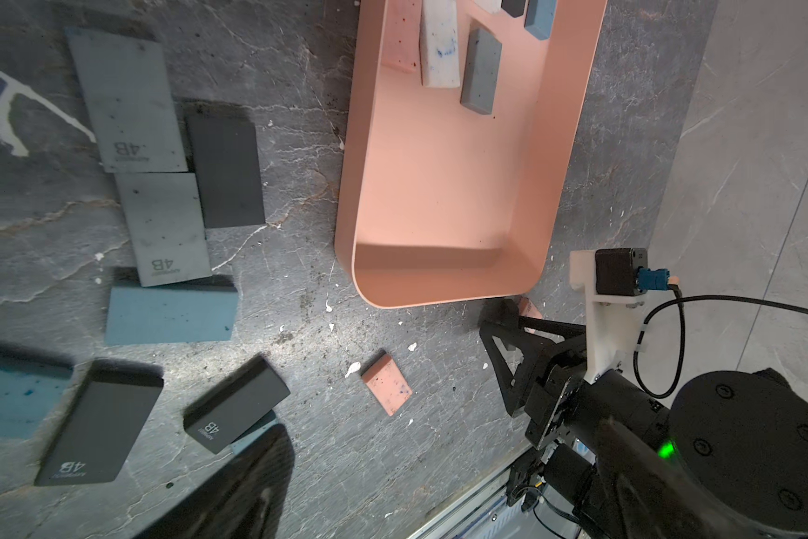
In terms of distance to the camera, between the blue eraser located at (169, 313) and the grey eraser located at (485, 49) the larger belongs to the grey eraser.
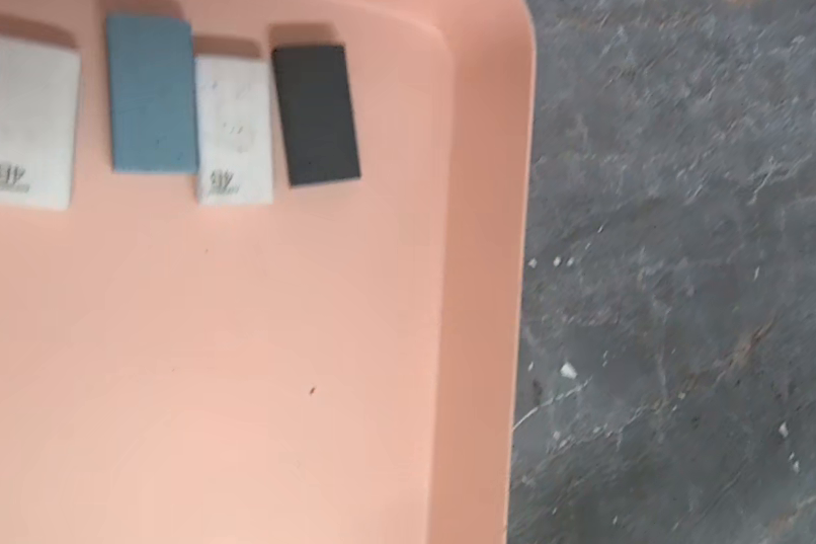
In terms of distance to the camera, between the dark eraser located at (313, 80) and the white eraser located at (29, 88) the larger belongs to the dark eraser.
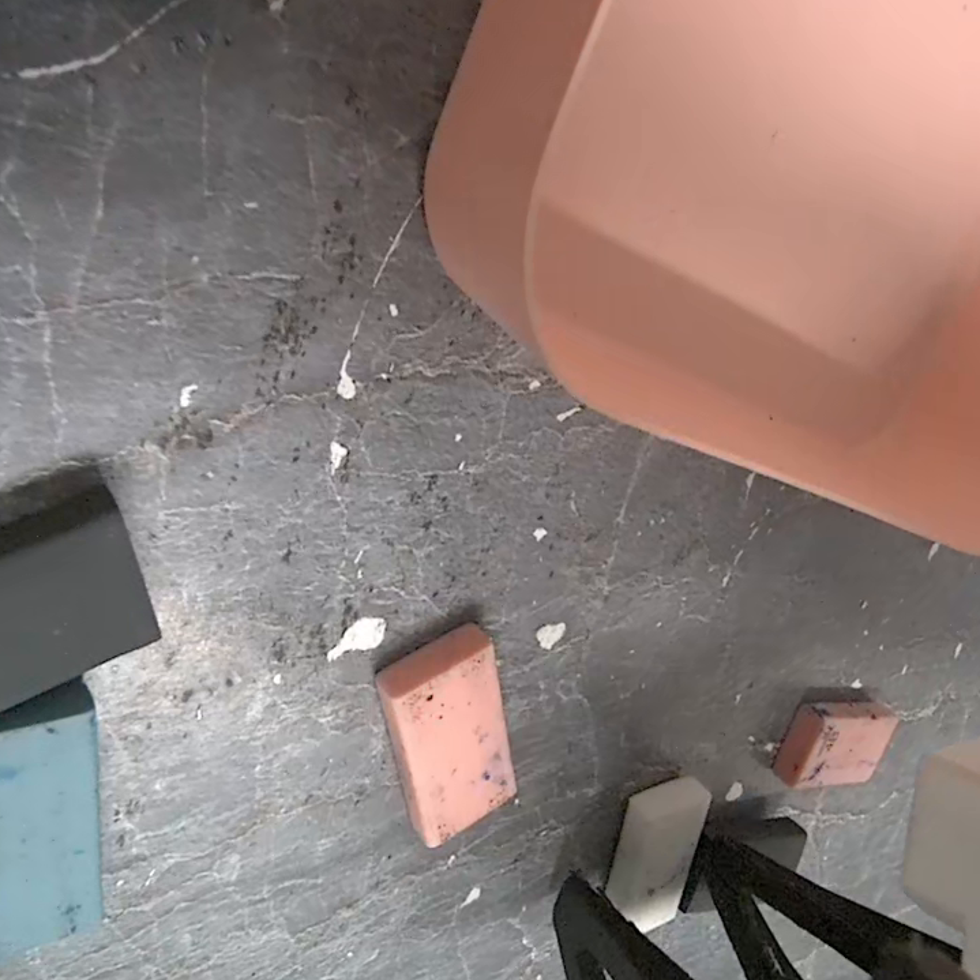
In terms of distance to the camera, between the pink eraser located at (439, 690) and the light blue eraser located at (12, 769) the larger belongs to the pink eraser.
